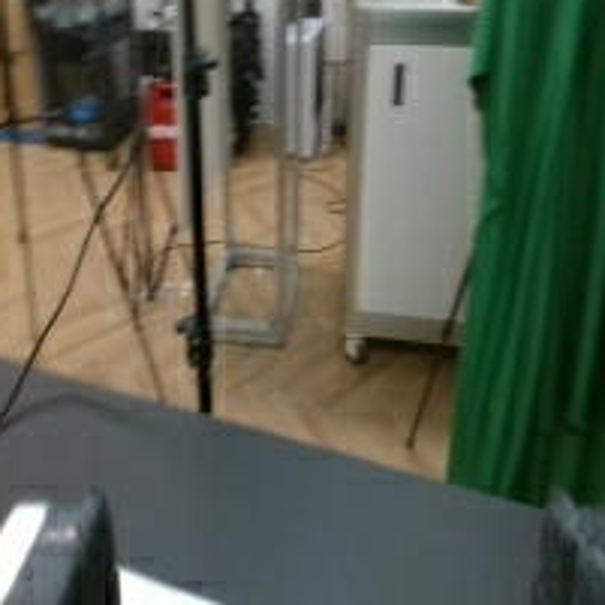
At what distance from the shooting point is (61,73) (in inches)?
135.65

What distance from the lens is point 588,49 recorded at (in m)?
0.914

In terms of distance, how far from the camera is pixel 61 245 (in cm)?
278.3

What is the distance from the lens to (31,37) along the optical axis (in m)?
3.345

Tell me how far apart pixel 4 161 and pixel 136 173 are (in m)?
1.520

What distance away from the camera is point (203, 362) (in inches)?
27.70

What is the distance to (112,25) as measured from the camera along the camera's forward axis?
3313 mm

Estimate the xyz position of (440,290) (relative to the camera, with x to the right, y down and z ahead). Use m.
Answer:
(0.587, -0.029, 2.015)

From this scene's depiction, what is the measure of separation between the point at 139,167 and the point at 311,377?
1.289 meters

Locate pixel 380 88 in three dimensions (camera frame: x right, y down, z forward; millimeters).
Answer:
(302, -464, 1826)

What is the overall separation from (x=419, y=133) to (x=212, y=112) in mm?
1050

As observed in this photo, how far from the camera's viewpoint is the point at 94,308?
92.48 inches

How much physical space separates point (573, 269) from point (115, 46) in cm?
316.9

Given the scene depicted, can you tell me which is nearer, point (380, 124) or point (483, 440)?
point (483, 440)

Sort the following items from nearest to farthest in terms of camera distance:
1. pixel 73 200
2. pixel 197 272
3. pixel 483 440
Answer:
pixel 197 272 < pixel 483 440 < pixel 73 200

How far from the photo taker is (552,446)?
120.4 cm

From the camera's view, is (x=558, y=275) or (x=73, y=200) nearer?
(x=558, y=275)

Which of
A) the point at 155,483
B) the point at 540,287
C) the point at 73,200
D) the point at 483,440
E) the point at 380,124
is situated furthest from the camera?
the point at 73,200

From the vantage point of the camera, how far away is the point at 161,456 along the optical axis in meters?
0.443

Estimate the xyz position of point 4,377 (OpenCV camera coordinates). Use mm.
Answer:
(-317, 45, 509)

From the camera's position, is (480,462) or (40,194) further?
(40,194)

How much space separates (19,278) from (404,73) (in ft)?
6.702

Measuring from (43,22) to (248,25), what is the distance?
143.9 cm
